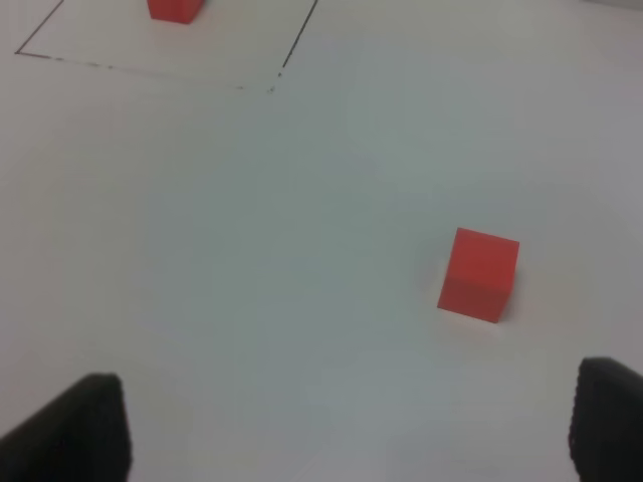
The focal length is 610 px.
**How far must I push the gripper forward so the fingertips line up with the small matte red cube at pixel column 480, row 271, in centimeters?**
Estimated 24.9 centimeters.

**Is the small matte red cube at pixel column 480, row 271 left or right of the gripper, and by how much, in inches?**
Around 4.1 inches right.

